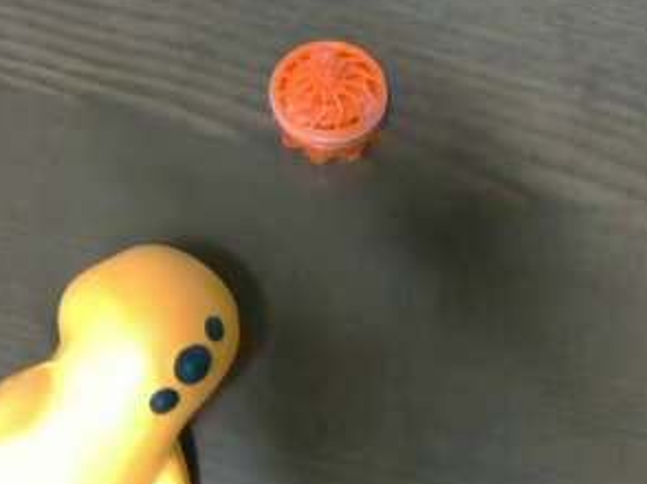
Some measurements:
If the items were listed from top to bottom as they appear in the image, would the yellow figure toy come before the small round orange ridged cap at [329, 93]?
no
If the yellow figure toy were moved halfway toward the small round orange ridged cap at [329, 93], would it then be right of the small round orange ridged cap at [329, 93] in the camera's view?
no
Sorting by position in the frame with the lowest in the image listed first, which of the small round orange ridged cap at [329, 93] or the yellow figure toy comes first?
the yellow figure toy
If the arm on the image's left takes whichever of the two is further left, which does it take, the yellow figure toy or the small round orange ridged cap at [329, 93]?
the yellow figure toy
